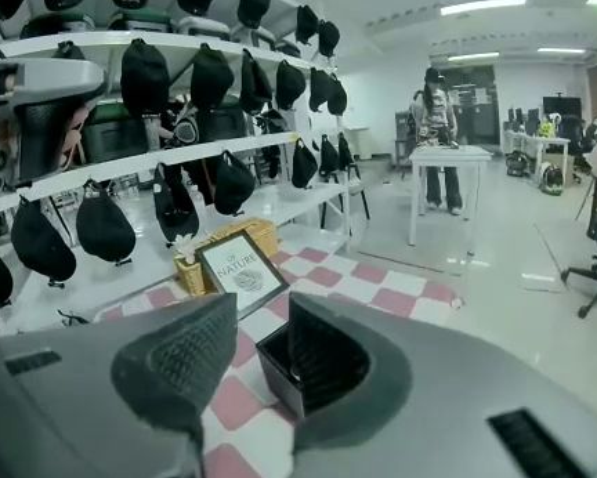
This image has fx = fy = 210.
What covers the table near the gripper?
A pink and white checkered cloth covers it.
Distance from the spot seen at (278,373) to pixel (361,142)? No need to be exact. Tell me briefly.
It comes to 4.7 m.
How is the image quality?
Slightly blurry, with a greenish tint
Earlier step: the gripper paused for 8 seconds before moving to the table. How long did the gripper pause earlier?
It paused for 8 seconds.
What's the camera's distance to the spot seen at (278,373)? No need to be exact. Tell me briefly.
0.2 m or so.
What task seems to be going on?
Grasping or placing a small black box
